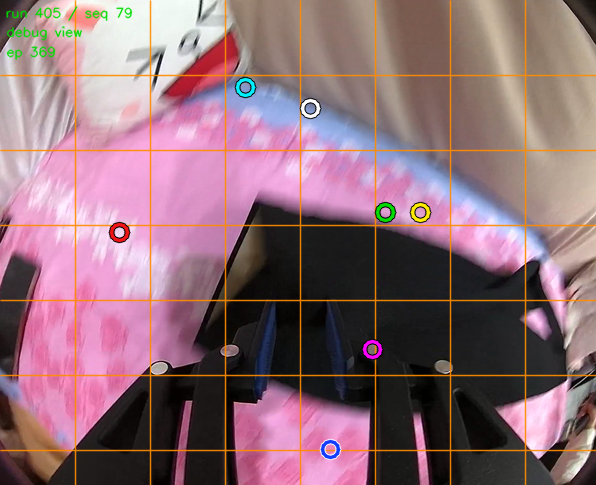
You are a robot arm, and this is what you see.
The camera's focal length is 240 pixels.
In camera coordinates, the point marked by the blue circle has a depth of 16.1 cm.
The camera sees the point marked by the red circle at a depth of 21.9 cm.
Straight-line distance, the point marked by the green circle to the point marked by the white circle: 28.6 cm.
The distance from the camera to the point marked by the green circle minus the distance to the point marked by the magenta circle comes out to 27.1 cm.
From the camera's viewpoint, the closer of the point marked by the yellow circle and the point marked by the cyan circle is the point marked by the yellow circle.
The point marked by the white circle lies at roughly 45.5 cm from the camera.
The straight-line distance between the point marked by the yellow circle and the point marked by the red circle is 44.7 cm.
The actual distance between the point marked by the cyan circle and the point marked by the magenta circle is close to 55.3 cm.
